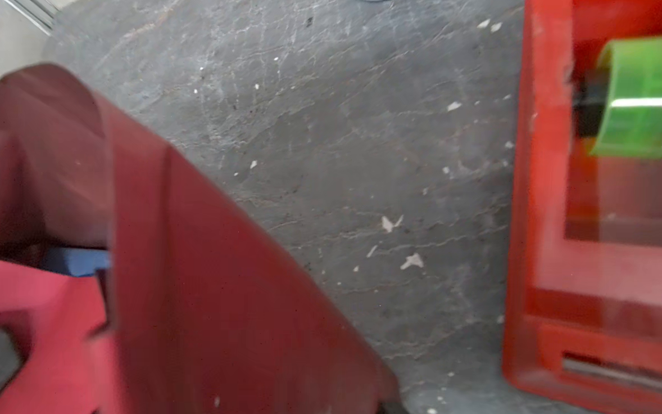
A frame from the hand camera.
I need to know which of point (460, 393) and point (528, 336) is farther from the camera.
point (460, 393)

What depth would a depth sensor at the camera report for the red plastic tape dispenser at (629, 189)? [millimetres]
145

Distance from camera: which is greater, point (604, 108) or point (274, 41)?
point (274, 41)

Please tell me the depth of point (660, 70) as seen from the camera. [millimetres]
137

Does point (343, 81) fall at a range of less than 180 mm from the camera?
no

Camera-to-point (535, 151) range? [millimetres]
155

